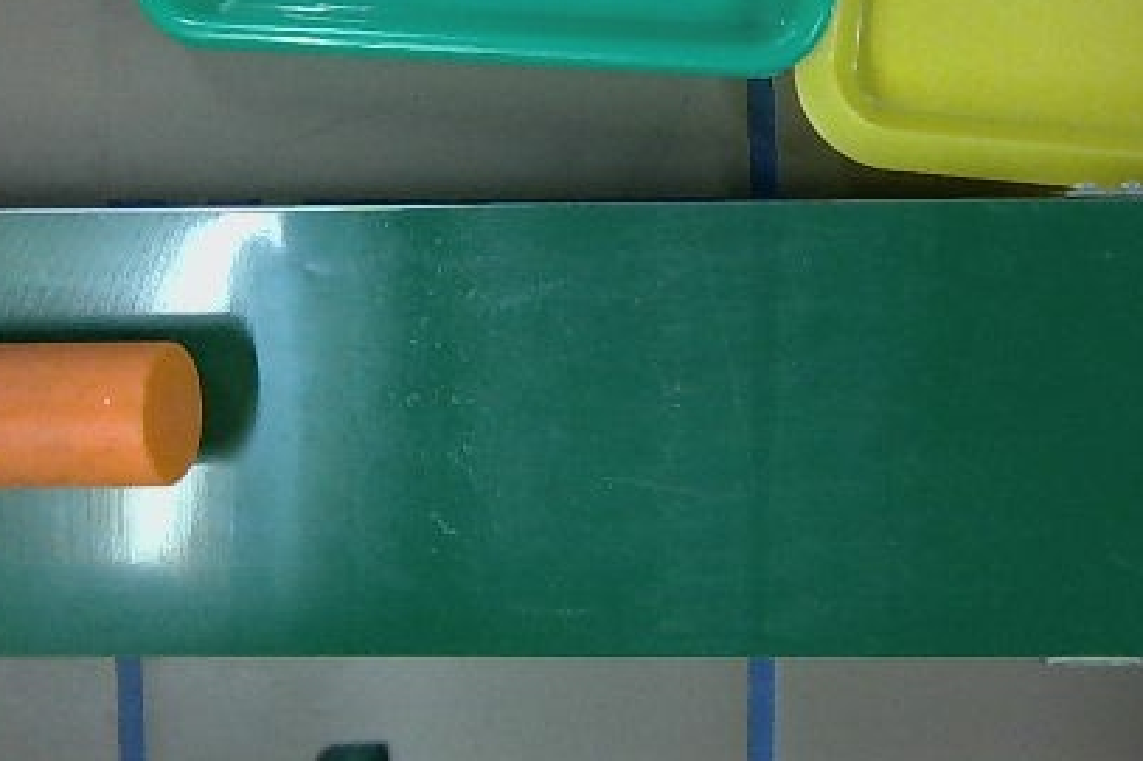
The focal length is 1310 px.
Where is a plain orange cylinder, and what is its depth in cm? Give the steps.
Location: (1, 414)
Edges: (43, 343), (43, 487)
Size in the image = 487 − 343 = 144 px
True size ≈ 4.5 cm
Distance = focal length × true size / size in the image = 1310 × 4.5 / 144 = 40.9 cm
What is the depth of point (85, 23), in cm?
49.1
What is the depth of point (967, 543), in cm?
42.1
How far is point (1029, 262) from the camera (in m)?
0.42
